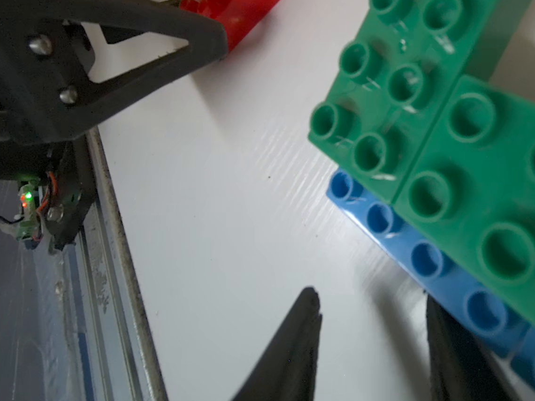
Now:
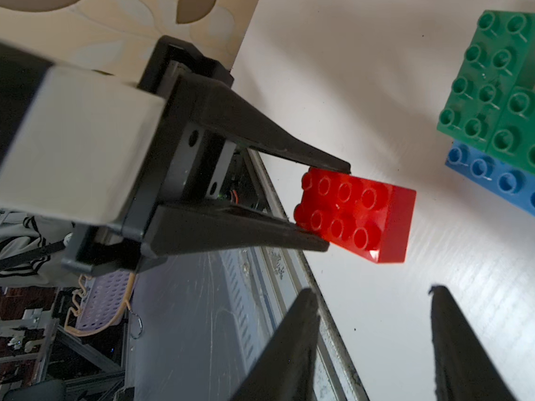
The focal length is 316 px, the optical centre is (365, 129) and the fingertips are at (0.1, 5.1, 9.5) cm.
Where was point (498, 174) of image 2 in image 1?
[413, 238]
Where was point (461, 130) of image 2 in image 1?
[350, 152]
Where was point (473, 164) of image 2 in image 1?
[371, 207]
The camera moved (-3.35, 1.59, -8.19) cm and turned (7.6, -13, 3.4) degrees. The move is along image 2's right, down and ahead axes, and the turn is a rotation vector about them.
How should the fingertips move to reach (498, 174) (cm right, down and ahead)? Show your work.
Match in image 1: (413, 238)
Lens distortion: small
Without the rotation = (413, 238) rotated by (-7.6, 13, -3.4) degrees = (505, 291)
Disparity in y = 291 - 174 = 117 px
Pixels from centre = 291 - 129 = 162 px
Depth = (focal length * move down - pixels from centre * move ahead) / disparity = (316 * 1.59 - 162 * (-8.19)) / 117 = (502.44 - (-1326.78)) / 117 = 1829.22 / 117 = 15.6 cm
Right of the camera = (x - centre x) * depth / focal length = (498 - 365) * 15.6 / 316 = 6.6 cm
Down from the camera = (y - centre y) * depth / focal length = (174 - 129) * 15.6 / 316 = 2.2 cm
From the fingertips = (right, down, depth) - fingertips = (6.6, 2.2, 15.6) - (0.1, 5.1, 9.5) = (6.5, -2.9, 6.1) cm
Would closing now pinch that exact spot? no
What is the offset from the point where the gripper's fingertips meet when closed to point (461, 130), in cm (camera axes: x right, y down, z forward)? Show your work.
Match in image 1: (350, 152)
Lens distortion: small
Without the rotation = (350, 152) rotated by (-7.6, 13, -3.4) degrees = (426, 194)
Disparity in y = 194 - 130 = 64 px
Pixels from centre = 194 - 129 = 65 px
Depth = (focal length * move down - pixels from centre * move ahead) / disparity = (316 * 1.59 - 65 * (-8.19)) / 64 = (502.44 - (-532.35)) / 64 = 1034.79 / 64 = 16.2 cm
Right of the camera = (x - centre x) * depth / focal length = (461 - 365) * 16.2 / 316 = 4.9 cm
Down from the camera = (y - centre y) * depth / focal length = (130 - 129) * 16.2 / 316 = 0.1 cm
From the fingertips = (right, down, depth) - fingertips = (4.9, 0.1, 16.2) - (0.1, 5.1, 9.5) = (4.8, -5.0, 6.7) cm
Would closing now pinch that exact spot? no
